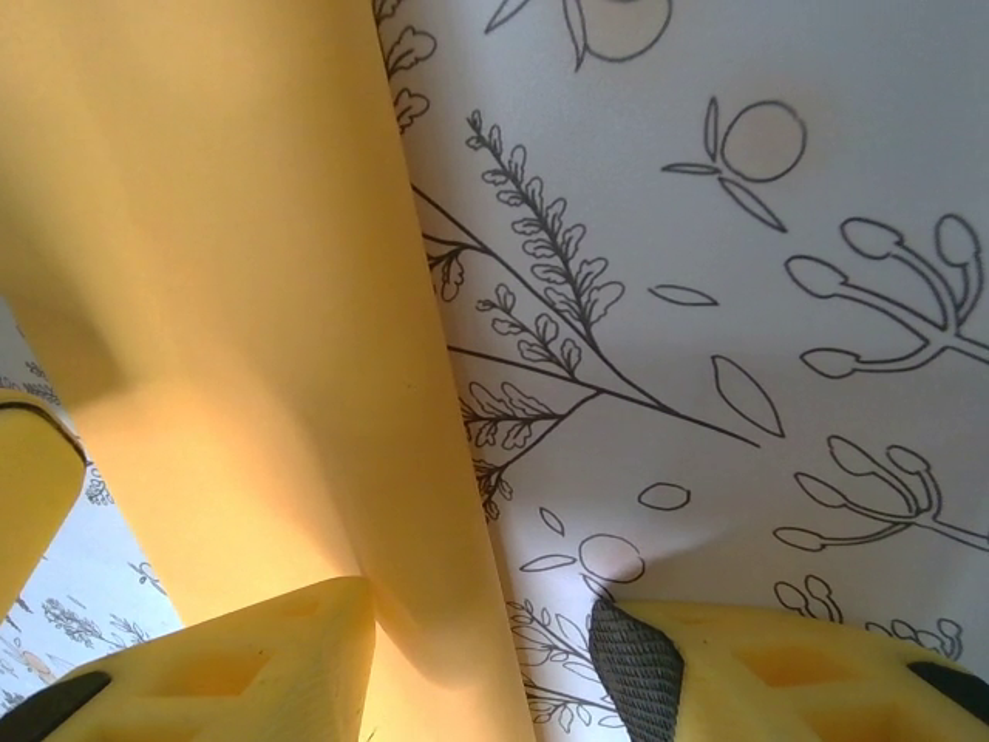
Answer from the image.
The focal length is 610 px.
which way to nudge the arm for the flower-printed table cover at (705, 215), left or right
right
